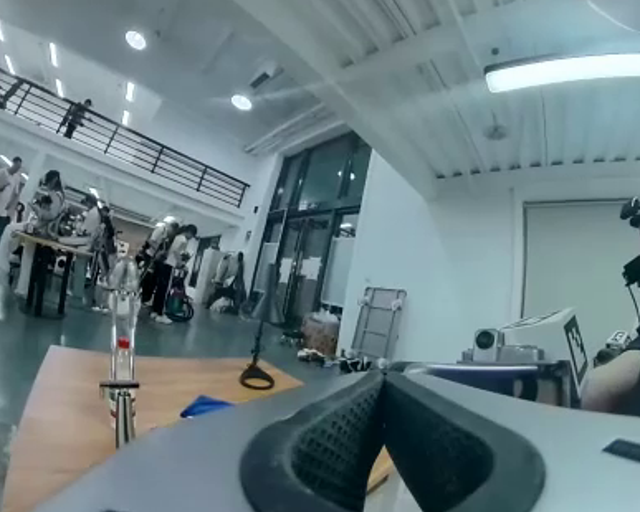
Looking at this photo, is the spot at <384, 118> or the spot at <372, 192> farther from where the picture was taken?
spot at <372, 192>
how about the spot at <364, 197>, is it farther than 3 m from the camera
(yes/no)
yes
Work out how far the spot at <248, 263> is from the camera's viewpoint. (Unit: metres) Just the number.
6.35
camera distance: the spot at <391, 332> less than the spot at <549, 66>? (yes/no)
no
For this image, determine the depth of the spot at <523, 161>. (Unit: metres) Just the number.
2.01
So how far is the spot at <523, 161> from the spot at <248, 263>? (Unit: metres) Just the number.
5.98
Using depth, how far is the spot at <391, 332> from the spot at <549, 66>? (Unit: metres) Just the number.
3.02
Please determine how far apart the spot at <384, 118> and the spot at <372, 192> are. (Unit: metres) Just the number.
1.82
